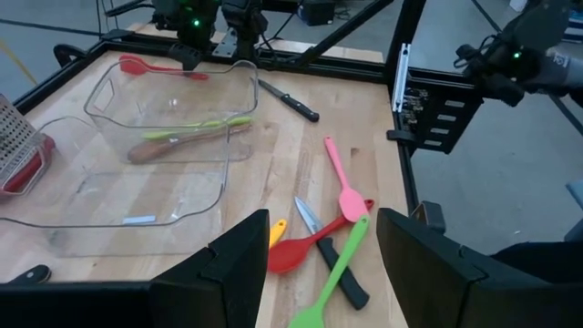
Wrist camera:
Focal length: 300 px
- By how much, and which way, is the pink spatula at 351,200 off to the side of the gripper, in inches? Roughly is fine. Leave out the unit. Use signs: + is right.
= 3
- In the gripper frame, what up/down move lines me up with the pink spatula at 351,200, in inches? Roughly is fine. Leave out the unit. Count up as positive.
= -6
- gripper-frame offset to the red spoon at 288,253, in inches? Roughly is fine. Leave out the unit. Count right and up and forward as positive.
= [-1, -7, 9]
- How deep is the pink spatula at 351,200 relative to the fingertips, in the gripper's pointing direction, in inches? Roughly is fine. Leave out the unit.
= 12
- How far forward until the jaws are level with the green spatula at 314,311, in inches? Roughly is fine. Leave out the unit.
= 7
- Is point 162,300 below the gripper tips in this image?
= yes
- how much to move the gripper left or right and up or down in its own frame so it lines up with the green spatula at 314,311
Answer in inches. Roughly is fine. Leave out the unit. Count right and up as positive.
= [1, -9]
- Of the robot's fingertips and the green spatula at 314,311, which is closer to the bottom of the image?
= the green spatula at 314,311
